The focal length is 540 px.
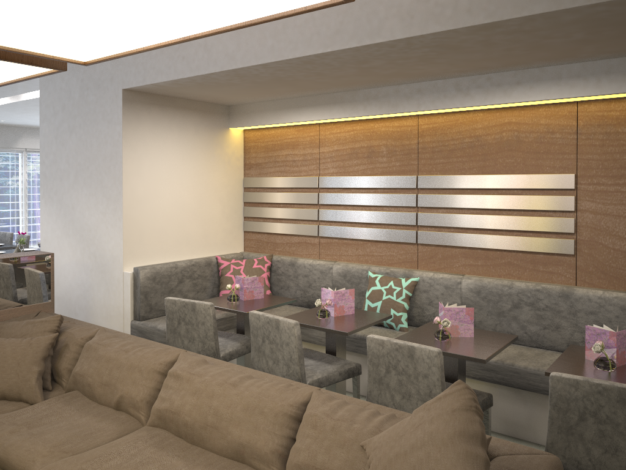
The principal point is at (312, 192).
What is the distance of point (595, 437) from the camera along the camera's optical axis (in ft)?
6.45

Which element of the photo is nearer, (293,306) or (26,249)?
(293,306)

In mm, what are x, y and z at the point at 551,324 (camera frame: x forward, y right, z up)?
(3278, 1444, -798)

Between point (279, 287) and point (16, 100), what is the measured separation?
451 centimetres

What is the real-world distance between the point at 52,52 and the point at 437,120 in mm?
2745

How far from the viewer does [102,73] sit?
13.7 feet

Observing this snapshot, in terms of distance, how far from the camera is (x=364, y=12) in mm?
2760

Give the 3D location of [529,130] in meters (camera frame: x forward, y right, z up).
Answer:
(3.51, 1.41, 0.40)

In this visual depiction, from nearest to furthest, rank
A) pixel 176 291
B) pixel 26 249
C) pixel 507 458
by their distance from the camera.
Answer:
1. pixel 507 458
2. pixel 176 291
3. pixel 26 249

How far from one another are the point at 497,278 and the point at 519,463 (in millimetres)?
1995

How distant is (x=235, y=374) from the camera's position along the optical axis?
2311mm

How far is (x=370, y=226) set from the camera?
4.25 metres

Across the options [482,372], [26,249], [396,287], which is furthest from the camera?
[26,249]

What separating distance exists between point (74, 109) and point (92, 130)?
1.05ft

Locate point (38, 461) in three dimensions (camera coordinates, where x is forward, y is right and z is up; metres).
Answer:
(2.12, -1.08, -1.06)

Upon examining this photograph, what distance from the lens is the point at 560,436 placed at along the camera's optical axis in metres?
2.03

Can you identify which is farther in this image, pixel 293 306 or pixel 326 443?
pixel 293 306

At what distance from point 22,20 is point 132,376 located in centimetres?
172

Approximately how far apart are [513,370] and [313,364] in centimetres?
112

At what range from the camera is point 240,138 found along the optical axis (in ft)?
16.5

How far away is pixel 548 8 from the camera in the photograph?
2227mm

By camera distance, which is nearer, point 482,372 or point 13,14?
point 13,14

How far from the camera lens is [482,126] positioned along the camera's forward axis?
12.1 ft
